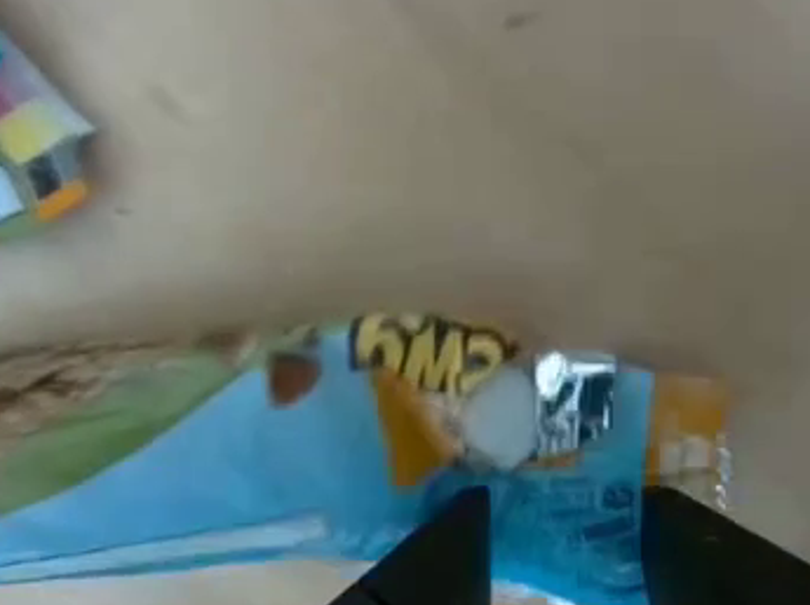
Lining my fingers up with the blue granola bar at x=210, y=467 takes a sideways move of 0.05 metres left.
